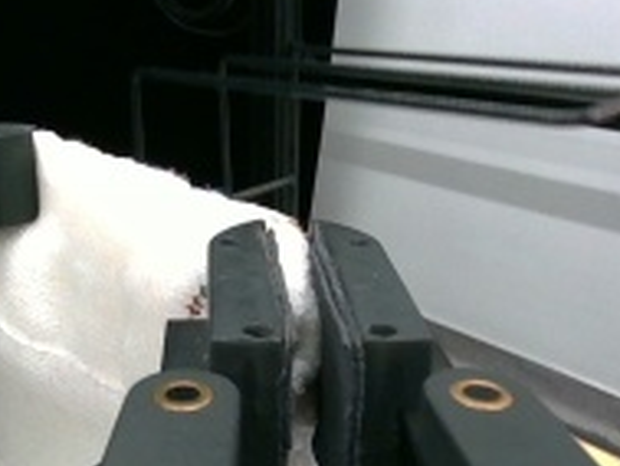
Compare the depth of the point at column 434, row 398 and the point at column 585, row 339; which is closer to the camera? point at column 434, row 398
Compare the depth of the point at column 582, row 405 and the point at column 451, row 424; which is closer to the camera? point at column 451, row 424
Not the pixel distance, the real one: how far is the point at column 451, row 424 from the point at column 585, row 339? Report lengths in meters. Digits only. 1.56
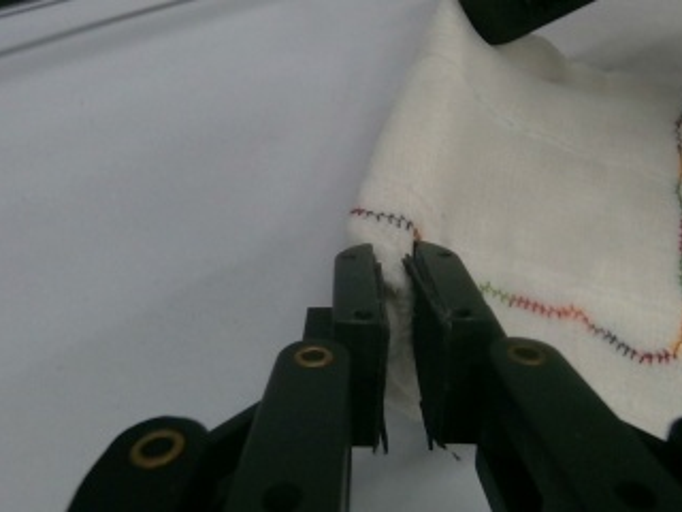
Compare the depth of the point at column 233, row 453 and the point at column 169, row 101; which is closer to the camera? point at column 233, row 453
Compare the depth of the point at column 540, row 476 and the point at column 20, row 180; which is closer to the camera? point at column 540, row 476
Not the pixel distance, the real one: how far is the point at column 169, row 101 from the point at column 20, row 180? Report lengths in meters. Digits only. 0.06
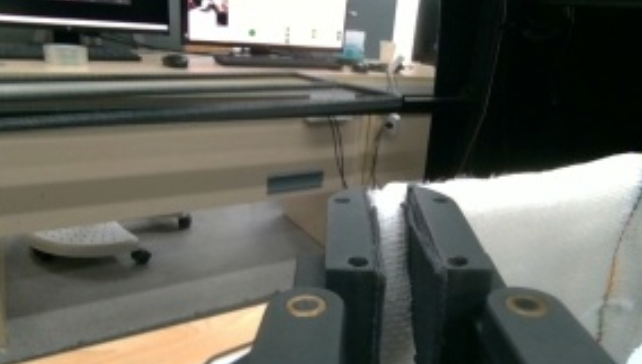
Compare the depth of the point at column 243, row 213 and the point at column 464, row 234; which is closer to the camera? point at column 464, row 234
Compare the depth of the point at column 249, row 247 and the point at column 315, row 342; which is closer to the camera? point at column 315, row 342
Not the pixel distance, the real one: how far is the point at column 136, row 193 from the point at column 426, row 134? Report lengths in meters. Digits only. 1.05
